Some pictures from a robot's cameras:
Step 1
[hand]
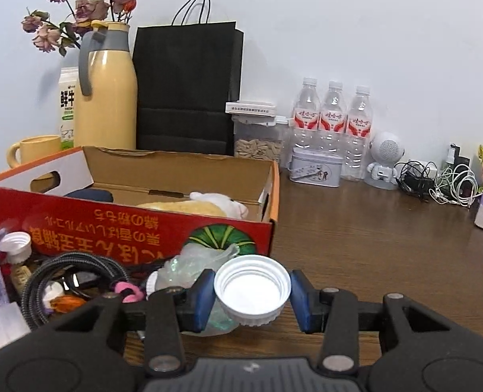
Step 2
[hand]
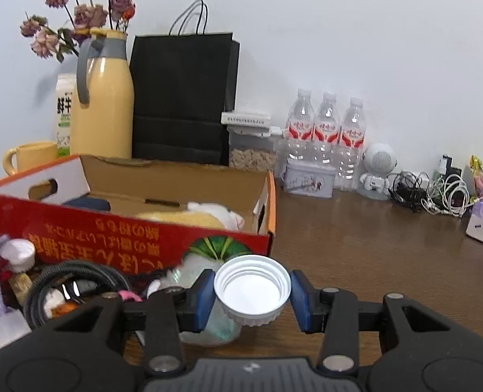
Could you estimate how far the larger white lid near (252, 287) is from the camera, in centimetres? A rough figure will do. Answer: It's about 12 cm away.
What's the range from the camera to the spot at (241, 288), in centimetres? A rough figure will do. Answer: Roughly 12 cm from the viewpoint.
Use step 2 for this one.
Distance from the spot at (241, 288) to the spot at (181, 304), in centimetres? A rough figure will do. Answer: Close to 3 cm.
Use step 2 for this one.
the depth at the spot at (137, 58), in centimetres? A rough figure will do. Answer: I'd say 62 cm.
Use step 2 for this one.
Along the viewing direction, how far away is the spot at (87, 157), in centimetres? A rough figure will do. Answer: The spot at (87, 157) sits about 45 cm away.
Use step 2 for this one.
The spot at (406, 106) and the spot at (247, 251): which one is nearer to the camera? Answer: Should be the spot at (247, 251).
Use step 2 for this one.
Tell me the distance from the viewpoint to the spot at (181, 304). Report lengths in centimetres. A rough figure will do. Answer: Around 10 cm.
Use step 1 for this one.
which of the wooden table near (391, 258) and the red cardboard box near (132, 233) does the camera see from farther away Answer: The wooden table is the farther one.
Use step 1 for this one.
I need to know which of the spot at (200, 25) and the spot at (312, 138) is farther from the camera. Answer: It's the spot at (312, 138).
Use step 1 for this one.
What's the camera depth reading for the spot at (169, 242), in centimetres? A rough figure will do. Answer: Estimated at 22 cm.
